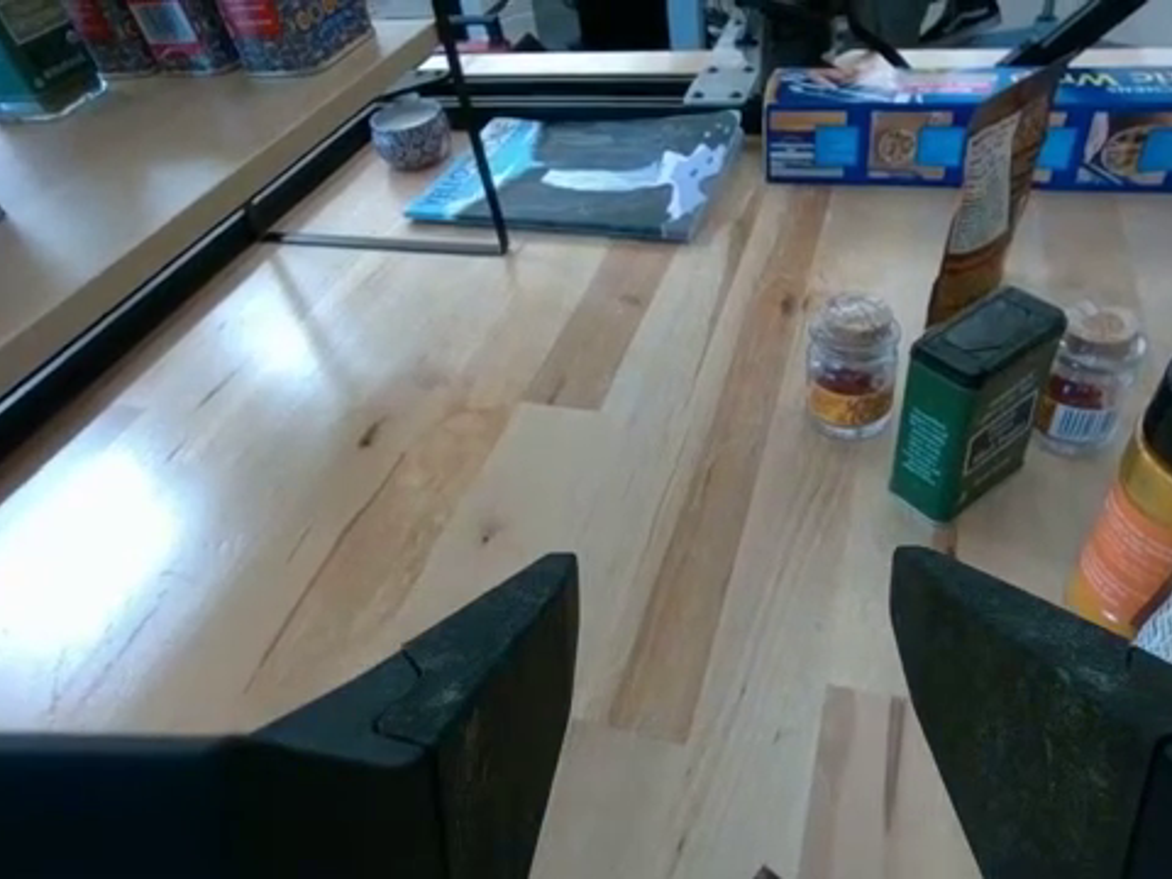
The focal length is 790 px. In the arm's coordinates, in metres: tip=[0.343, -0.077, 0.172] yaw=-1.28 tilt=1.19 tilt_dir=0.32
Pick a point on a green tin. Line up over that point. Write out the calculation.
Green tin: pixel (980, 401)
Where the gripper would land: below the picture
Offset right in the picture ≈ 0.101 m
Offset up in the picture ≈ 0.155 m
Picture right, in the arm's axes = (cos(yaw), sin(yaw)) = (cos(-1.28), sin(-1.28)) = (0.287, -0.958)
Picture up, in the arm's axes = (-sin(yaw), cos(yaw)) = (0.958, 0.287)
Move = offset right · picture right + offset up · picture up = 0.101 · (0.287, -0.958) + 0.155 · (0.958, 0.287) = (0.177, -0.052) m
New position = tip + move = (0.343, -0.077) + (0.177, -0.052) = (0.520, -0.129) m
Length of the move = √(0.177² + (-0.052)²) = 0.184 m
Lined up already (within 0.02 m)? 0.184 ≥ 0.02, so no
